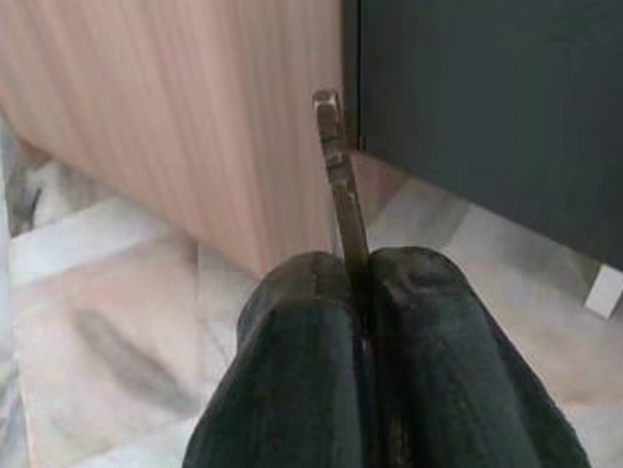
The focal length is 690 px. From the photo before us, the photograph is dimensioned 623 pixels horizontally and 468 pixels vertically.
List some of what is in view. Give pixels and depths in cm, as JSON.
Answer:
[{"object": "thin metal key blade", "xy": [336, 176], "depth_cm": 9.7}]

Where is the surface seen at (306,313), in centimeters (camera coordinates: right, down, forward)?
(-0.1, 0.8, 6.7)

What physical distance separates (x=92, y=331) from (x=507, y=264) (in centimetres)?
63.6

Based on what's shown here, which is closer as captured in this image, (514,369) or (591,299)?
(514,369)

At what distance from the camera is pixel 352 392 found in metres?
0.06

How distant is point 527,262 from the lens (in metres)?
1.04

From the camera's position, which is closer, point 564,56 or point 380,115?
point 564,56

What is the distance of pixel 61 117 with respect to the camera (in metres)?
0.98

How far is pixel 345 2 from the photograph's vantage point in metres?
0.73

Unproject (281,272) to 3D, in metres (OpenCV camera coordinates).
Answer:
(-0.004, 0.005, 0.084)

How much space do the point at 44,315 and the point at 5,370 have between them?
9.7cm

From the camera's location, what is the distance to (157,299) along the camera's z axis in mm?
1040

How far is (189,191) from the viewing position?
893mm

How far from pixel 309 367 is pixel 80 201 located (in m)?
1.19

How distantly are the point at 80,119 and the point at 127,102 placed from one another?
15.5 centimetres

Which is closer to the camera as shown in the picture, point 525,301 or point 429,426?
point 429,426

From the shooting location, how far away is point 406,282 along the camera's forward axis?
7.9cm

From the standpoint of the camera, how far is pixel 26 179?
121.8 centimetres
